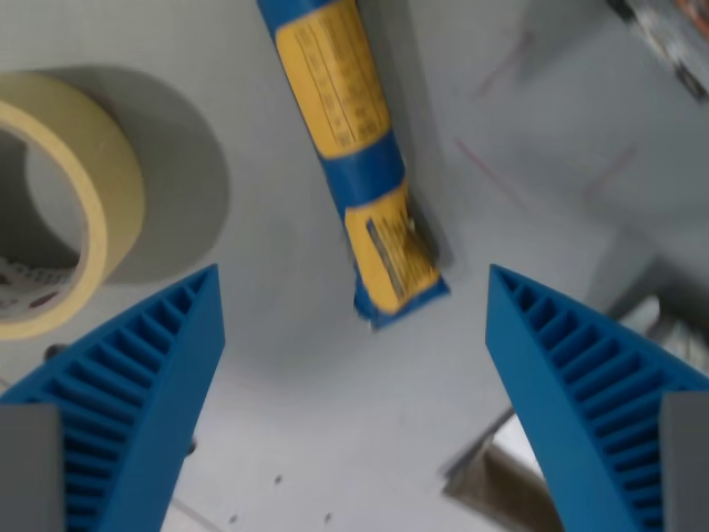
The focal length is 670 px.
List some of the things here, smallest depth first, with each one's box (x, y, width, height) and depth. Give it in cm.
1. blue yellow wrapped bar: [257, 0, 192, 328]; 23.7 cm
2. masking tape roll: [0, 73, 145, 267]; 25.3 cm

